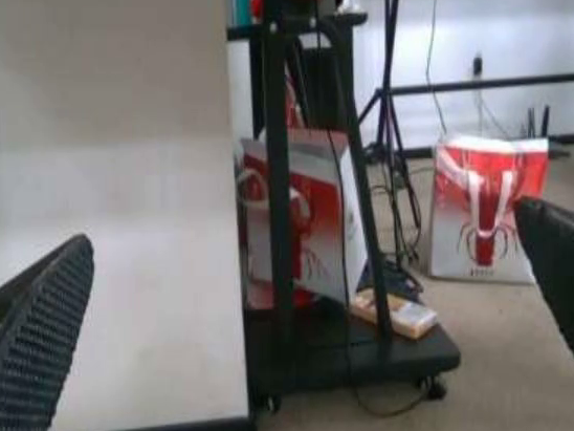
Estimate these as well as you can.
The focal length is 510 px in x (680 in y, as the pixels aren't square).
- How far away does pixel x=413, y=45 sit from the point where this was shot? No need to be exact.
- 2.94 metres
- Give me the range from the camera to pixel x=106, y=165. No need to be exact.
- 0.80 metres
- What's the distance from my viewpoint to pixel x=276, y=274? No need to be exact.
- 1.01 metres
- how far away is pixel x=250, y=416 from the camera in this shot
No need to be exact.
- 0.93 metres
- Quick one: depth of pixel x=481, y=239? No need to be exact.
- 1.46 metres
- Pixel x=506, y=211 or pixel x=109, y=382: which one is farther away from the camera?
- Pixel x=506, y=211
- For the log: distance between pixel x=413, y=45 and pixel x=276, y=274? No need to be exact.
- 2.23 metres
- Can you measure pixel x=506, y=211 to pixel x=109, y=382? No need to be exact.
- 1.08 metres
